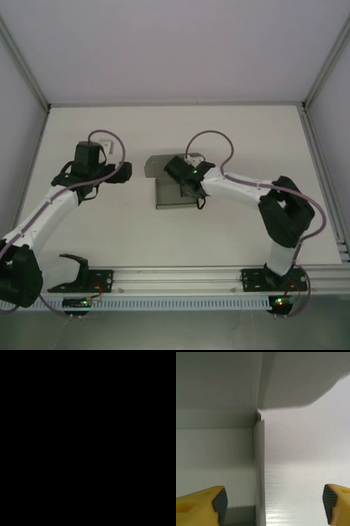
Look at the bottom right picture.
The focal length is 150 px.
the paper box seen at (260, 474) left/right from fingers (m; count right as positive) ... -0.016
forward gap from fingertips along the approach axis to the paper box seen at (260, 474) (m) ... 0.055
